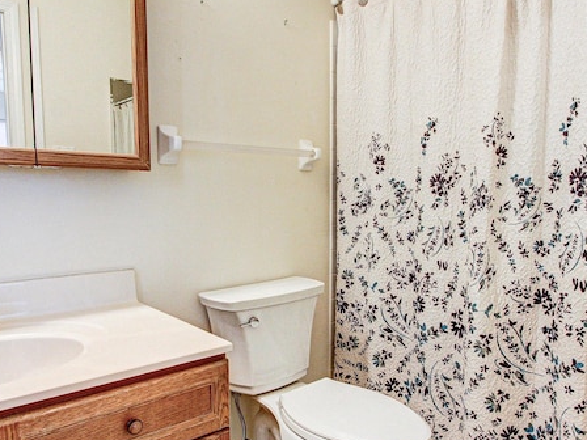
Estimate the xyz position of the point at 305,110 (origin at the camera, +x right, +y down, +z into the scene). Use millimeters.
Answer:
(49, -450, 1833)

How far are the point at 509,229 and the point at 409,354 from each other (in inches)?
23.4

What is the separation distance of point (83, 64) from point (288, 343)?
1.10m

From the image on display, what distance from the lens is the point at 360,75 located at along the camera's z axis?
1.79 meters

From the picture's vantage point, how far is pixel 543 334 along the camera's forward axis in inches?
52.6

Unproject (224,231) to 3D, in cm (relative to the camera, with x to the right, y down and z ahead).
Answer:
(-25, 4, 158)

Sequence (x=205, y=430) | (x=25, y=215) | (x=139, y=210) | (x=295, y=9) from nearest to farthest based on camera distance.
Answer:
(x=205, y=430) → (x=25, y=215) → (x=139, y=210) → (x=295, y=9)

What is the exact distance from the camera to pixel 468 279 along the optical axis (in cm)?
147

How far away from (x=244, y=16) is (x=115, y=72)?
571 mm

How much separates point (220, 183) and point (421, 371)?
39.7 inches

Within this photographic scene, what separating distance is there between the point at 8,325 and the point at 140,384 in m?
0.49

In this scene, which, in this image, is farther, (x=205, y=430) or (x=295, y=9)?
(x=295, y=9)

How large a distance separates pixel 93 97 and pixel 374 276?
119 centimetres

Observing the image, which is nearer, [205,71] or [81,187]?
[81,187]

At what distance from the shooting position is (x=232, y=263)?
63.1 inches

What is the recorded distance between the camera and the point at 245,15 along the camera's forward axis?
1616 mm

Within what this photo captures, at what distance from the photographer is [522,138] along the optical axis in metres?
1.36

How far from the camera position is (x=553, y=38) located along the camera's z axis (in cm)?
131

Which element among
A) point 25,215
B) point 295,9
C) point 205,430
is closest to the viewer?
point 205,430

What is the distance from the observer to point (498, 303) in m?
1.41

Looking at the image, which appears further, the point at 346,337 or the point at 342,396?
the point at 346,337

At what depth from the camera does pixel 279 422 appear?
1.36 metres

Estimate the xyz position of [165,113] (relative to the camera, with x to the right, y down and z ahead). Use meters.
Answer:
(-0.42, -0.34, 1.42)
